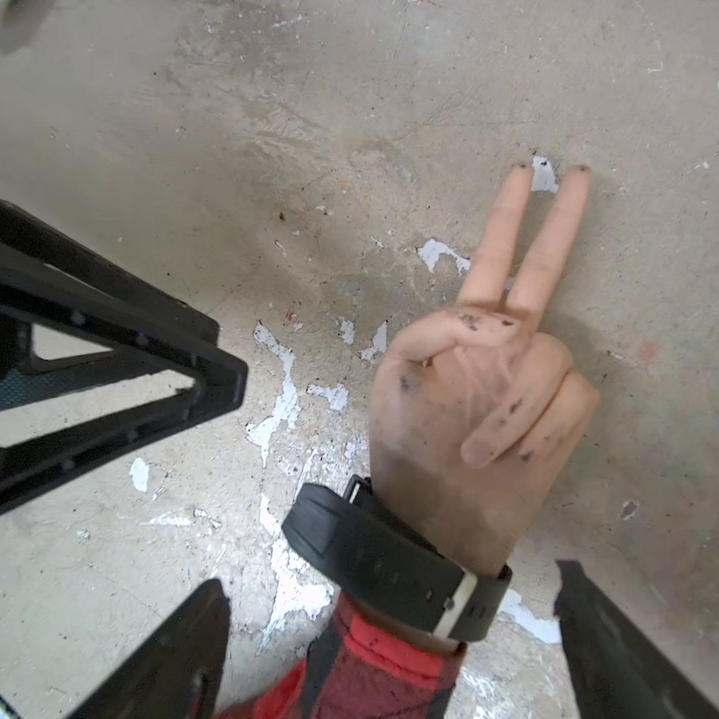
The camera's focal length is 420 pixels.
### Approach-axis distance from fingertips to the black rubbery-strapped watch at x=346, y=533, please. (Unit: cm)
3.8 centimetres

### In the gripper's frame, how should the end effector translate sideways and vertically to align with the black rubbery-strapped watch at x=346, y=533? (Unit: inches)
0.6 inches left, 0.9 inches down

